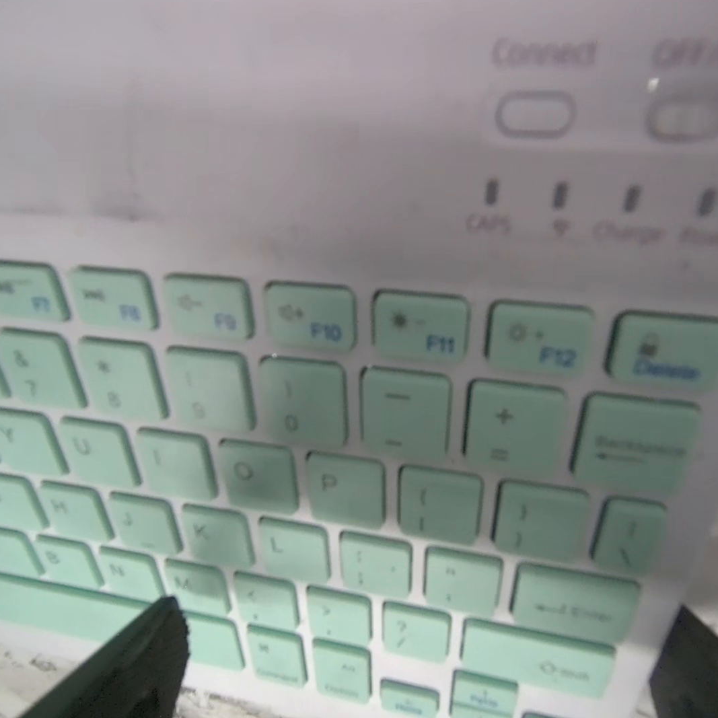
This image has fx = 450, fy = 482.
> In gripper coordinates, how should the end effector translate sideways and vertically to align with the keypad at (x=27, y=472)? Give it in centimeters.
Left: 8.6 centimeters; up: 2.5 centimeters
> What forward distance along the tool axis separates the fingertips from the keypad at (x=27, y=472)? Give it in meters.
0.017 meters
